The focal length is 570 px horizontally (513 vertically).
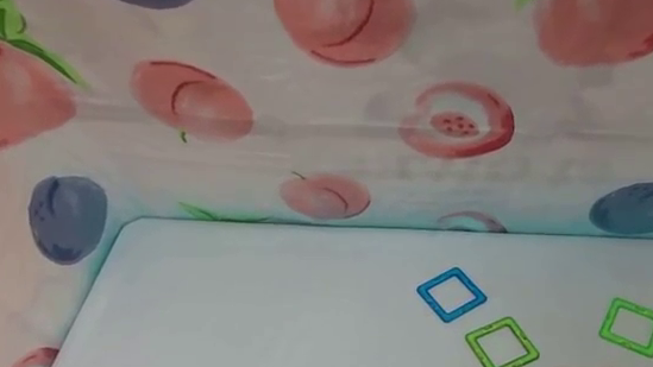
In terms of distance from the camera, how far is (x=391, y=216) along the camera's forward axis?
2.049ft

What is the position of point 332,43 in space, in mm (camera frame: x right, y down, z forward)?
(6, -111, 426)

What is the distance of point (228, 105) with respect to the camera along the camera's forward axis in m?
0.498

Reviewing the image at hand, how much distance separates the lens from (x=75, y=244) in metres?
0.626

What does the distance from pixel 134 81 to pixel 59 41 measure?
58 mm

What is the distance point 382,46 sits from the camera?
1.385 feet

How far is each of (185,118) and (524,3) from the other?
0.985 ft

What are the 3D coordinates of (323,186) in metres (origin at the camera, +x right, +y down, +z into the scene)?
(-0.001, 0.004, 0.585)

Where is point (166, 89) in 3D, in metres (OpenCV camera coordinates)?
(-0.129, -0.084, 0.503)

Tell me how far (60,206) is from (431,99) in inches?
15.26

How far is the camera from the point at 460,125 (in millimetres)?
479

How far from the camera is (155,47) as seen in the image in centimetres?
46.1

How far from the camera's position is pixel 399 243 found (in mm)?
665

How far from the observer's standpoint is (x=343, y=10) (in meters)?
0.402

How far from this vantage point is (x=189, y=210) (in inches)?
26.66
